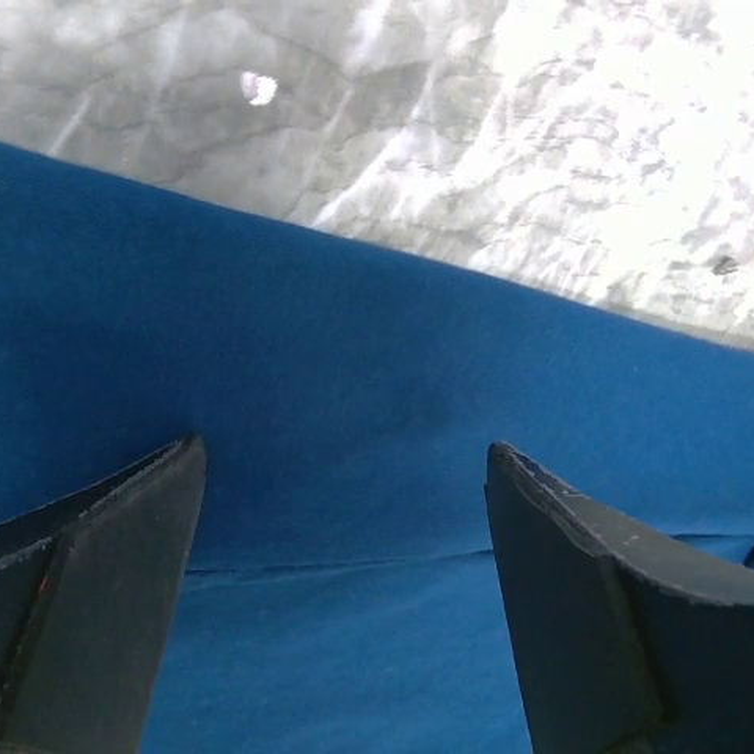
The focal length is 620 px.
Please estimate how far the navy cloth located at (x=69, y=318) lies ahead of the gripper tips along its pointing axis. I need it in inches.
0.3 in
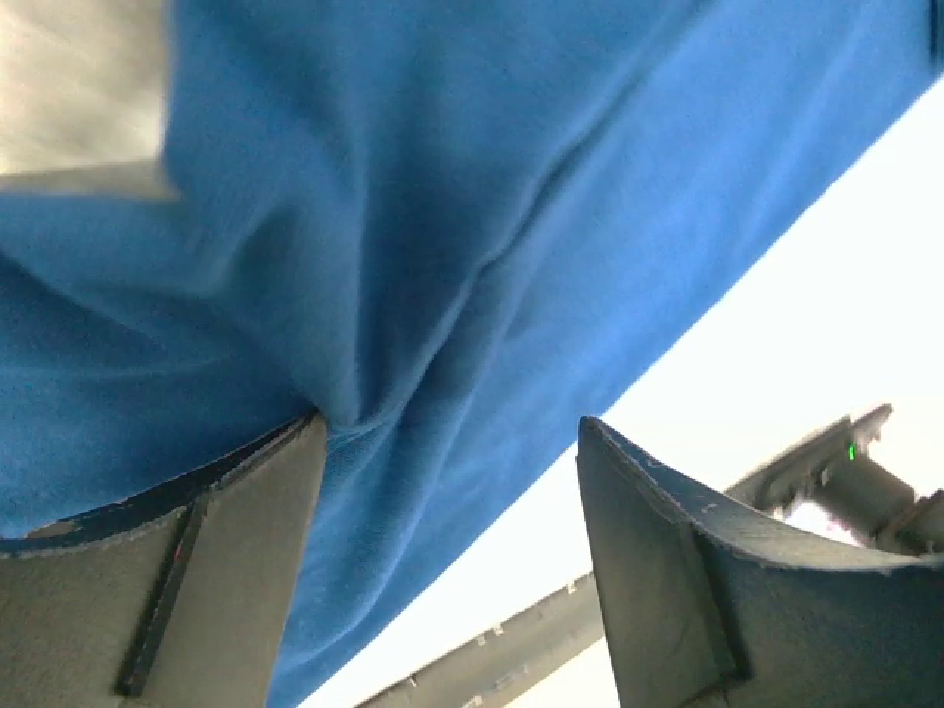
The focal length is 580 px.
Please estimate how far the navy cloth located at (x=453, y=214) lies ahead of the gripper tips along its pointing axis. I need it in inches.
1.2 in
